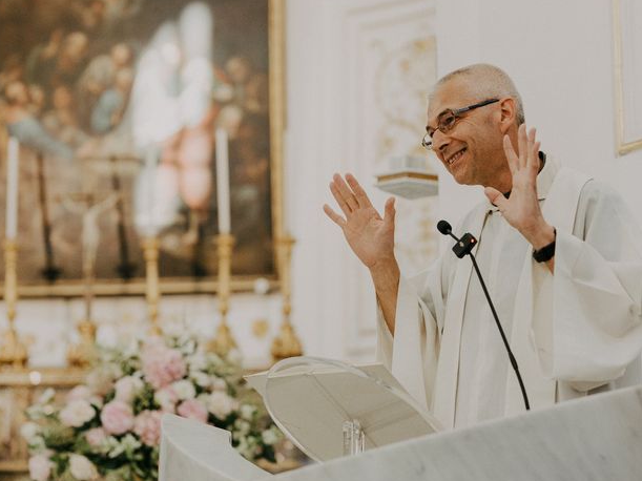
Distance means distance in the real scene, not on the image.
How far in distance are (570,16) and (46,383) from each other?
11.7 feet

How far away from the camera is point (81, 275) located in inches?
297

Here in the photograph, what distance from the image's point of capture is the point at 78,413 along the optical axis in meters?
4.54

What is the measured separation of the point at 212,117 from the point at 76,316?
5.34 feet

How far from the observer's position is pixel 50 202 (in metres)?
7.68

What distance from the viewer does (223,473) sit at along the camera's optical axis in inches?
82.0

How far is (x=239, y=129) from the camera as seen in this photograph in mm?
7620

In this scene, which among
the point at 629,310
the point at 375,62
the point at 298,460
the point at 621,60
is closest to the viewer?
the point at 629,310

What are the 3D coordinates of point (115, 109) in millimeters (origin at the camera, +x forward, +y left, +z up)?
(7792, 1421, 902)

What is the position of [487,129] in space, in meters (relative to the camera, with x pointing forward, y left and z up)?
(3.38, -0.50, 0.33)

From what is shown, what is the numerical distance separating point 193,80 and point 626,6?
13.4ft

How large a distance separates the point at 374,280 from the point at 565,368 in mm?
844

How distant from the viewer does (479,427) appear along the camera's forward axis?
5.58 ft

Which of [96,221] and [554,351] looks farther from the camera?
[96,221]

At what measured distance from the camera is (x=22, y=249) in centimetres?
763

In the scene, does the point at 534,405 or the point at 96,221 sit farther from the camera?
the point at 96,221

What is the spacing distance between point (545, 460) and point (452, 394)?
5.56 ft

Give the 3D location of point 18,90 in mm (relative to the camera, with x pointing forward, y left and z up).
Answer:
(7903, 2117, 1047)

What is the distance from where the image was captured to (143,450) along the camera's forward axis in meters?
4.51

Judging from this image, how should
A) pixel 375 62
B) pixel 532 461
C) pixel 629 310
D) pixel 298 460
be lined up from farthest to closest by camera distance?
pixel 375 62
pixel 298 460
pixel 629 310
pixel 532 461

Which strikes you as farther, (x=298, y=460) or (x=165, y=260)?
(x=165, y=260)

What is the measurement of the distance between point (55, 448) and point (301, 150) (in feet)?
11.0

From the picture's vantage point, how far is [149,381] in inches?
182
